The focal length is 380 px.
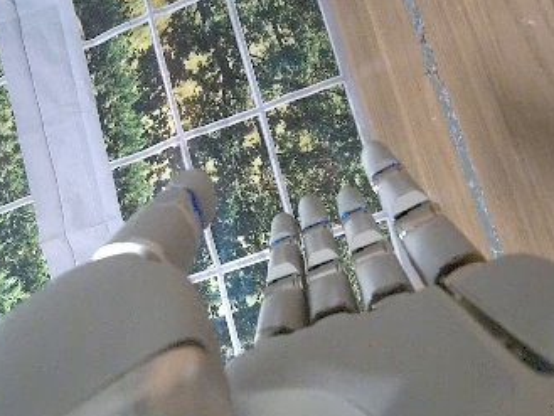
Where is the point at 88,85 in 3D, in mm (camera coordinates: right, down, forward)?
(-313, -187, 652)

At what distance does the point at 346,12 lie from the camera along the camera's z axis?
0.499 m

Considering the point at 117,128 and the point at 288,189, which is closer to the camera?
the point at 288,189

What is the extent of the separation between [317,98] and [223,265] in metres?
0.273

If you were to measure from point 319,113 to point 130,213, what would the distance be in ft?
1.082

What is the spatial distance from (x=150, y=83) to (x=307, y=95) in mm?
256

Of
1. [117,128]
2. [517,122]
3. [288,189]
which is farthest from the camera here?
[117,128]

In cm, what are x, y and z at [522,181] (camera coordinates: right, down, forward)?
(13.9, -1.4, 20.7)

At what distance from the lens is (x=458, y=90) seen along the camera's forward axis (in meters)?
0.254

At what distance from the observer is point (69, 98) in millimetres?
656

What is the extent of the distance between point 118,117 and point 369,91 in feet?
1.325

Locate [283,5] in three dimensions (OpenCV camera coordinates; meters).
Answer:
(0.012, -0.289, 0.605)

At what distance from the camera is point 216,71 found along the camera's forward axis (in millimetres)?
612

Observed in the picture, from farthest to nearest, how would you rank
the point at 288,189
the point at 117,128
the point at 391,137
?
the point at 117,128 > the point at 288,189 > the point at 391,137

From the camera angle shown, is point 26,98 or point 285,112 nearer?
point 285,112

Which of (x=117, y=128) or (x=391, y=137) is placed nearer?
(x=391, y=137)

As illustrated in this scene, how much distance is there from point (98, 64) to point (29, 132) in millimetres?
159

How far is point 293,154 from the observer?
0.574 m

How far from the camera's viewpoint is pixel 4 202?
0.660 meters

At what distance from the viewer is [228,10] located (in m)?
0.620

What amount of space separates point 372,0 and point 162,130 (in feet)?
1.217

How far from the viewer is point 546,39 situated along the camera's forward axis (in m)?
0.164

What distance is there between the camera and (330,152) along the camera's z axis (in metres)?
0.564
